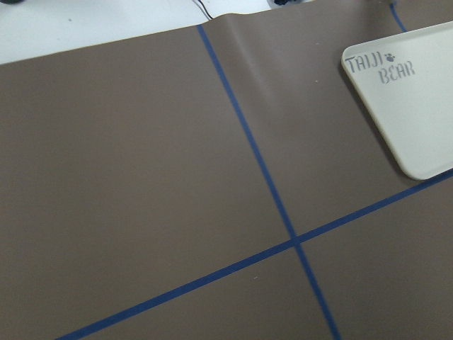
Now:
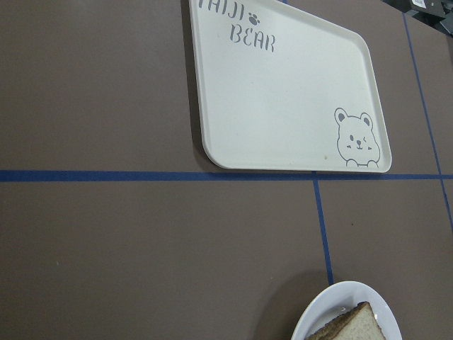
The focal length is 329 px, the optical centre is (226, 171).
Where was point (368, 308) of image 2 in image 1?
out of view
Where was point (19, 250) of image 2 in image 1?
[277, 289]
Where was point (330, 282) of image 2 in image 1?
out of view
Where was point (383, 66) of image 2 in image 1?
out of view
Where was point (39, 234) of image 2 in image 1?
[283, 276]
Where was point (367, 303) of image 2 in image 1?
out of view
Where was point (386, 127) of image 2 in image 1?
out of view
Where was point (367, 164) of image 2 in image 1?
out of view
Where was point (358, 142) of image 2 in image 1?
out of view
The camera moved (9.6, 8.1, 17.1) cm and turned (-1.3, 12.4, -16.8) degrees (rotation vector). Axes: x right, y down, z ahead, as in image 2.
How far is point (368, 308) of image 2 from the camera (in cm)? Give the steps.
Match in image 1: out of view, so can't triangulate
Depth by eye ≈ 41.3 cm
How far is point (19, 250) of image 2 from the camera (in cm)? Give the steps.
Match in image 1: (277, 289)
Lens distortion: small
With the camera's turn undone = (277, 289) rotated by (1.3, -12.4, 16.8) degrees = (171, 280)
Shift in x = 171 - 19 = 152 px
Pixels from centre = 171 - 226 = -55 px
Depth = (focal length × move right - pixels from centre × move ahead) / shift = (329 × 9.6 - (-55) × 17.1) / 152 = (3158.4 - (-940.5)) / 152 = 4098.9 / 152 = 27.0 cm
